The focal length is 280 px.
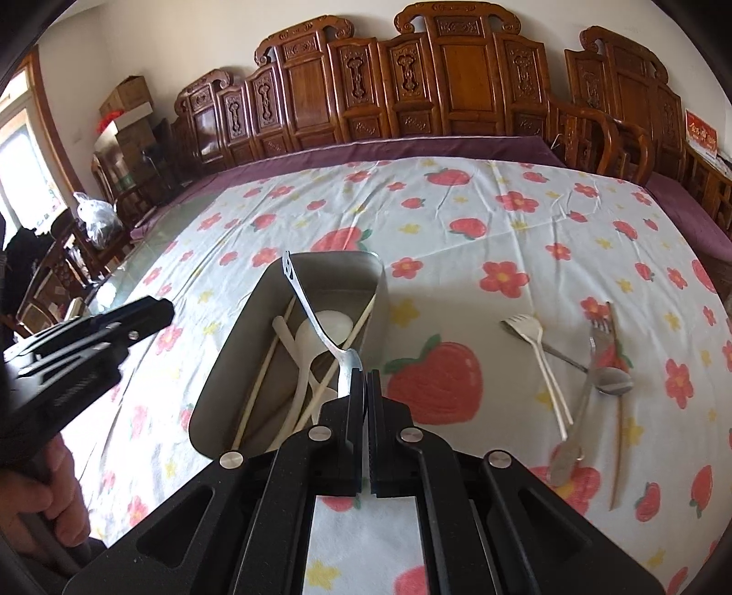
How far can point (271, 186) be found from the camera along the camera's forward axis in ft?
1.922

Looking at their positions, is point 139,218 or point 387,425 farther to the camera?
point 139,218

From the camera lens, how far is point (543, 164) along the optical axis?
66.0cm

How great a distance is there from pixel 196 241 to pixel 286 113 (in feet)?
3.229

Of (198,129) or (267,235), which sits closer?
(267,235)

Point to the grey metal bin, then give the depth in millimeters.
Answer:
(320, 267), 286 millimeters

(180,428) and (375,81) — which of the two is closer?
(180,428)

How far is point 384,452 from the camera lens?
0.075 metres

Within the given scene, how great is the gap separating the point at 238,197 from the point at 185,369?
1.585 feet

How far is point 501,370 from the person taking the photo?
0.210 m

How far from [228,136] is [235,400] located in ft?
5.163

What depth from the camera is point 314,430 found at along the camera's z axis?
81mm

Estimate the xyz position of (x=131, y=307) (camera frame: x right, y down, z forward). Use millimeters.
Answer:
(-146, -1, 132)

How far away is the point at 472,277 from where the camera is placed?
28.3cm

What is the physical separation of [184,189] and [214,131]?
1.280 ft

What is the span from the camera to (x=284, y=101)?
1.040 m

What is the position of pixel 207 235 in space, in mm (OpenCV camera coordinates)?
(-322, -150, 501)

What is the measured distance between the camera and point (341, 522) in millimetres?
157
